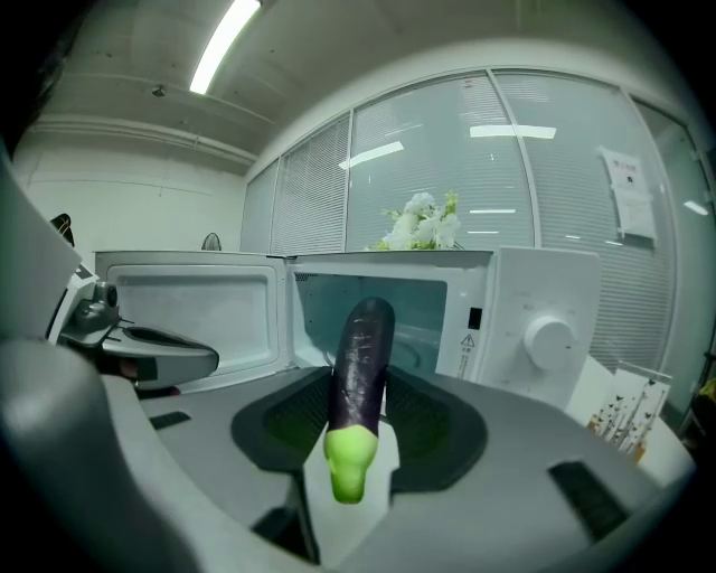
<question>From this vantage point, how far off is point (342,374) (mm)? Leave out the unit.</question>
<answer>104</answer>
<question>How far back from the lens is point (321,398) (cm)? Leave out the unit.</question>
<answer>9.0</answer>
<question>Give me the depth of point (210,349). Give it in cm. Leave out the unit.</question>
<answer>13.2</answer>
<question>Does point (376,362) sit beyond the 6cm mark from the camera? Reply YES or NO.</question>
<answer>YES</answer>
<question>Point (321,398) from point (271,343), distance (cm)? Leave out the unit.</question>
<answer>27.1</answer>
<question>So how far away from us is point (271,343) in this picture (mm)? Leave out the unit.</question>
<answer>309</answer>
